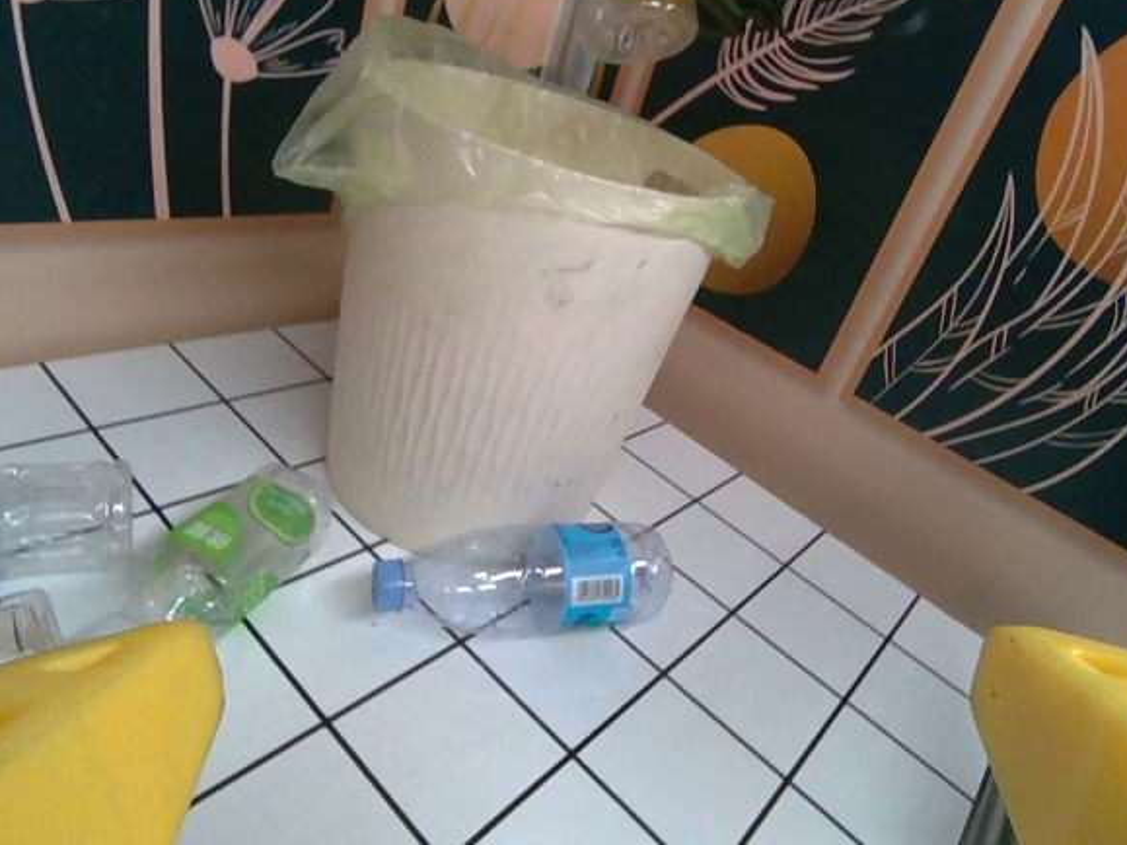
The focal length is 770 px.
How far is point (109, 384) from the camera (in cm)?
60.6
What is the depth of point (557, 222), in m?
0.42
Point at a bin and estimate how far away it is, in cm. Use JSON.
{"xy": [536, 232], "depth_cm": 42.1}
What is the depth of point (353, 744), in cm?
41.3
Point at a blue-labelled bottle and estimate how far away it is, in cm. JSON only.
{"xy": [532, 581], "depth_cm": 49.1}
